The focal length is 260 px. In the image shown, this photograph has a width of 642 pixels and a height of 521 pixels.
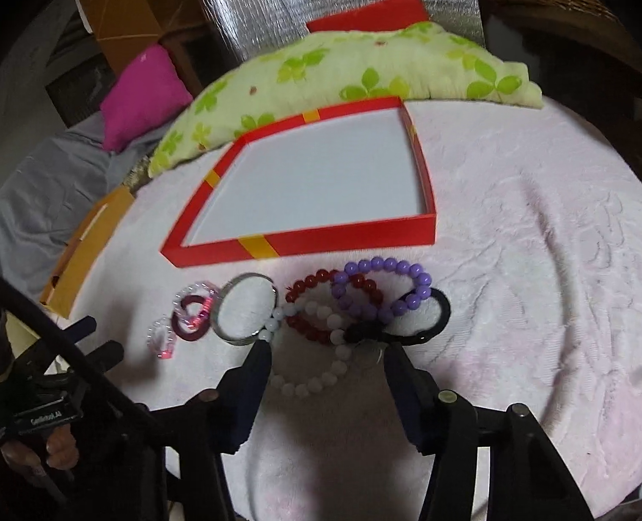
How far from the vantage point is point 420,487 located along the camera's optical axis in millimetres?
93

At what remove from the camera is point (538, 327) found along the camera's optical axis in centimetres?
11.7

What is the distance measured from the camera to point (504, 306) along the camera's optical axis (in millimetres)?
134

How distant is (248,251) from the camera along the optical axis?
0.715 feet

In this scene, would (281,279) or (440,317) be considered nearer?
(440,317)

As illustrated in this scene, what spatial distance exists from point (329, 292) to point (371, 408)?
3.32 inches

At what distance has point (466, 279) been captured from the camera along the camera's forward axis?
15.5 centimetres

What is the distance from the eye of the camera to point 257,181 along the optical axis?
31.2cm

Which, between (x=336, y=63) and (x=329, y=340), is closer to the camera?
(x=329, y=340)

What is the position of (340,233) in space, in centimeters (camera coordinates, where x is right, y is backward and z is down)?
(1.3, -18.4, -1.9)

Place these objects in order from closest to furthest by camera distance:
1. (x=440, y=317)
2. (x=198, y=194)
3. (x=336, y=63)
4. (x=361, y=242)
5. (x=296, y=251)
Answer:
(x=440, y=317)
(x=361, y=242)
(x=296, y=251)
(x=198, y=194)
(x=336, y=63)

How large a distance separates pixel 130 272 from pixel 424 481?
0.414 metres

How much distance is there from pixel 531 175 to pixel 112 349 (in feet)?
1.383

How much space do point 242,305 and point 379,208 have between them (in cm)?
13.9

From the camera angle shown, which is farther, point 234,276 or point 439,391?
point 234,276

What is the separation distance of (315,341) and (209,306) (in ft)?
0.338

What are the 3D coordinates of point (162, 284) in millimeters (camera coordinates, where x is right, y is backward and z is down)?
(-184, -261, 25)

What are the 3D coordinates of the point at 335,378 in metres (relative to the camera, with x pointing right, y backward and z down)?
(0.009, -0.144, 0.071)

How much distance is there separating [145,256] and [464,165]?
0.422 metres

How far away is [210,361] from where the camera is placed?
18.0cm

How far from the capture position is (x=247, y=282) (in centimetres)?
21.4

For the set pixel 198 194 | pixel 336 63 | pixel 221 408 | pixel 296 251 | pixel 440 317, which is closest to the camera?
pixel 221 408

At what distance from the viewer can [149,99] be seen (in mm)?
613
